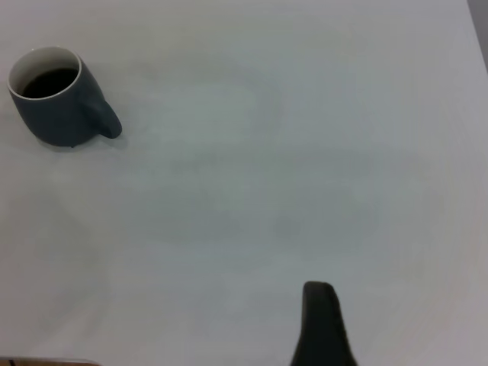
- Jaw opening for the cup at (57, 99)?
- 9.4 centimeters.
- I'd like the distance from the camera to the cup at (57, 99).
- 49.4 centimeters.
